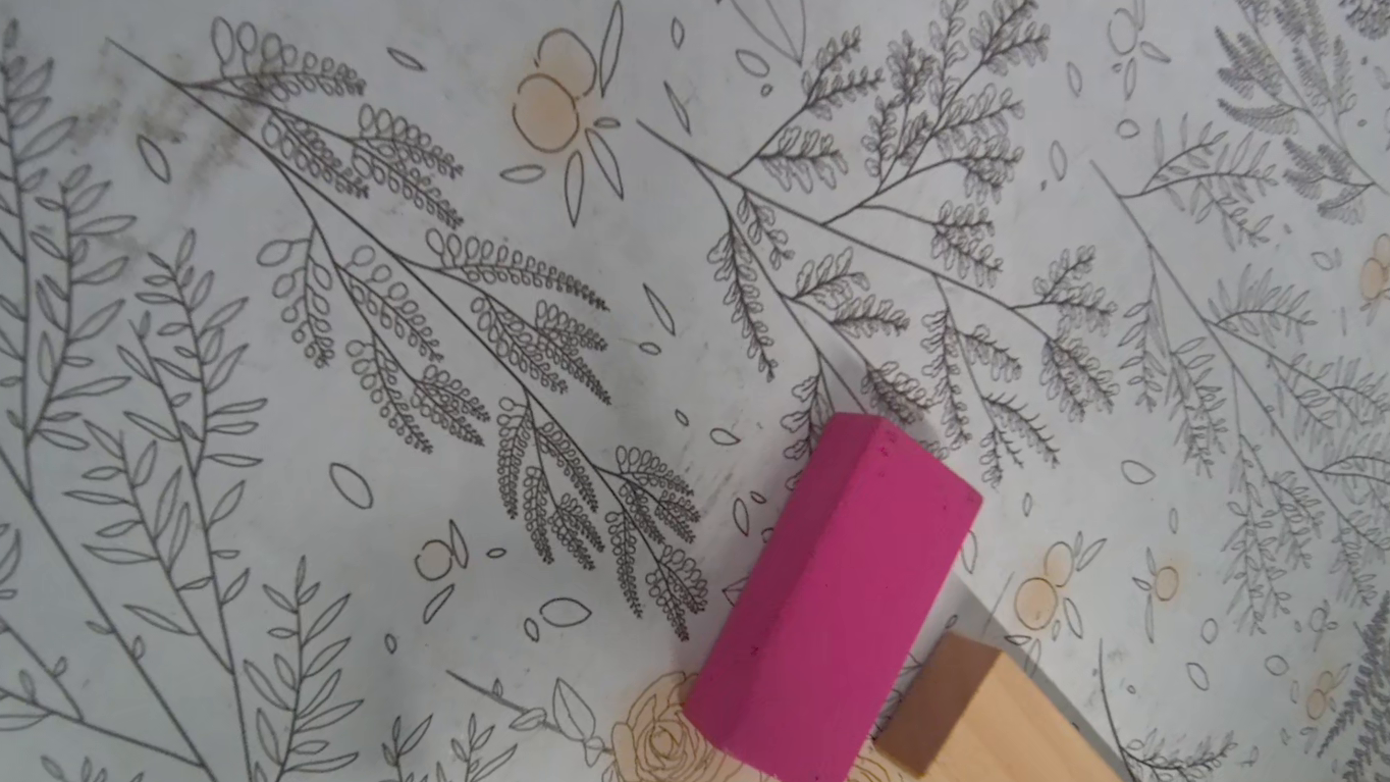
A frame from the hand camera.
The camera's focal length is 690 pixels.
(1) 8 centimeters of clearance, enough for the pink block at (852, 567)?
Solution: yep
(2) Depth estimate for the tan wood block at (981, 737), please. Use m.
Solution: approx. 0.135 meters
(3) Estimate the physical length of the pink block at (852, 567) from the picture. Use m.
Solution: approx. 0.060 meters
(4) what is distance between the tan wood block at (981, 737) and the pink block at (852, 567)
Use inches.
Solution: approx. 1.9 inches
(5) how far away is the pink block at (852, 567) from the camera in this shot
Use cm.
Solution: approx. 12.0 centimeters
